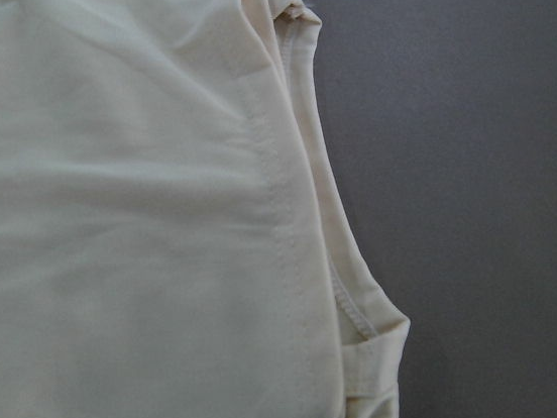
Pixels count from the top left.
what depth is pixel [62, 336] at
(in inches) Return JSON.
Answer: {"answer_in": 7.1}
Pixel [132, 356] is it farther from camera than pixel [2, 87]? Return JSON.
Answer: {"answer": false}
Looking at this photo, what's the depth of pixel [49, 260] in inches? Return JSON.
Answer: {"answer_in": 7.5}
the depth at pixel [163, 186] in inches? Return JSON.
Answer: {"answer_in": 7.8}
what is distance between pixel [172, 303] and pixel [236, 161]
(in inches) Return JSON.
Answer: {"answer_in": 2.5}
